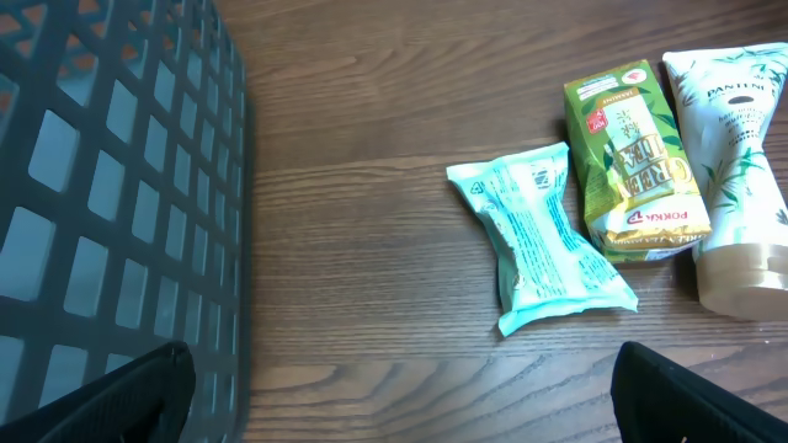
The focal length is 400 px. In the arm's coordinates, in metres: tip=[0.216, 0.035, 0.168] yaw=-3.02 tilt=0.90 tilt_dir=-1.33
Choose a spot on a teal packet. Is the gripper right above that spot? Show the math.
Teal packet: pixel (559, 281)
Going straight down, the gripper lands at: (433, 391)
Offset right in the picture ≈ 0.079 m
Offset up in the picture ≈ 0.060 m
Picture right, in the arm's axes = (cos(yaw), sin(yaw)) = (cos(-3.02), sin(-3.02)) = (-0.993, -0.121)
Picture up, in the arm's axes = (-sin(yaw), cos(yaw)) = (0.121, -0.993)
Move = offset right × picture right + offset up × picture up = 0.079 × (-0.993, -0.121) + 0.060 × (0.121, -0.993) = (-0.071, -0.069) m
New position = tip + move = (0.216, 0.035) + (-0.071, -0.069) = (0.145, -0.034) m
Distance to move = √((-0.071)² + (-0.069)²) = 0.099 m
Lined up (within 0.02 m)? 0.099 ≥ 0.02, so no
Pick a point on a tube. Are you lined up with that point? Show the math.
Tube: pixel (727, 80)
Going straight down, the gripper lands at: (433, 391)
Offset right in the picture ≈ 0.208 m
Offset up in the picture ≈ 0.195 m
Picture right, in the arm's axes = (cos(yaw), sin(yaw)) = (cos(-3.02), sin(-3.02)) = (-0.993, -0.121)
Picture up, in the arm's axes = (-sin(yaw), cos(yaw)) = (0.121, -0.993)
Move = offset right × picture right + offset up × picture up = 0.208 × (-0.993, -0.121) + 0.195 × (0.121, -0.993) = (-0.183, -0.219) m
New position = tip + move = (0.216, 0.035) + (-0.183, -0.219) = (0.033, -0.184) m
Distance to move = √((-0.183)² + (-0.219)²) = 0.285 m
Lined up (within 0.02 m)? 0.285 ≥ 0.02, so no
